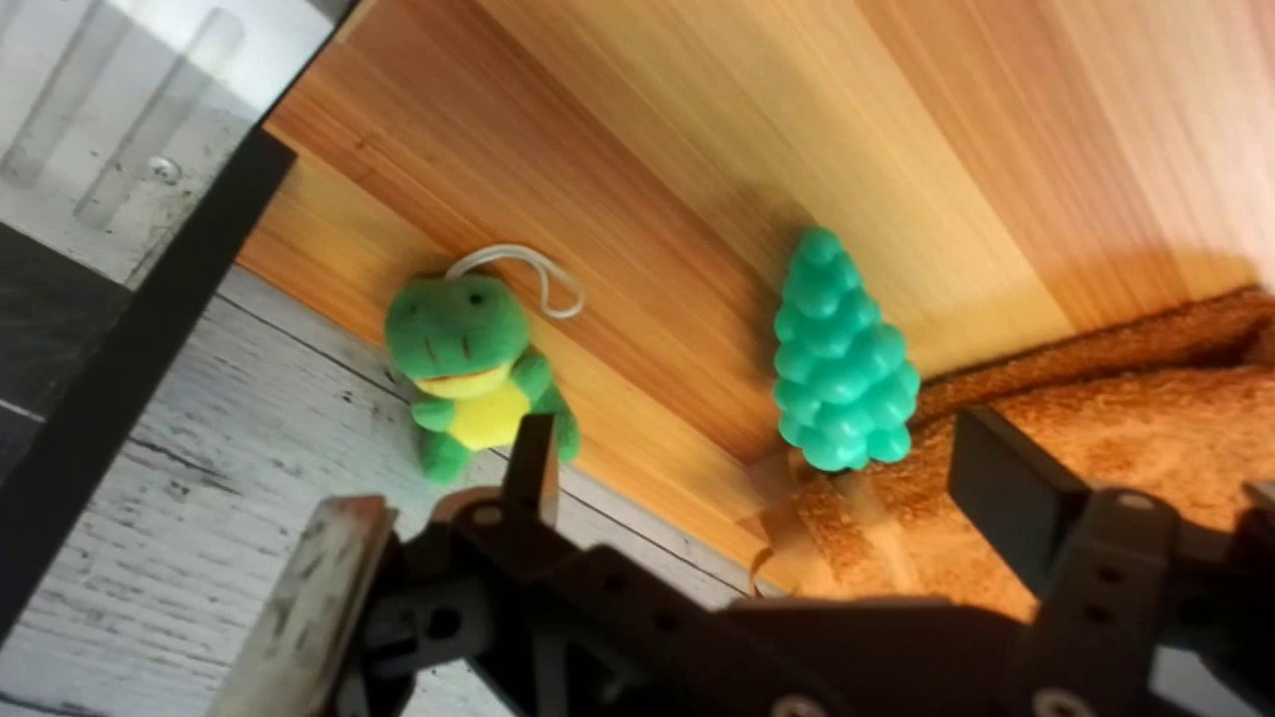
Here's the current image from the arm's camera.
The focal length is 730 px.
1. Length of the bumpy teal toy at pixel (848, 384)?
roughly 60 millimetres
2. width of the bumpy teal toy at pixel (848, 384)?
roughly 33 millimetres
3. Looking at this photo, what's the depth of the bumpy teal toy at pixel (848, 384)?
roughly 191 millimetres
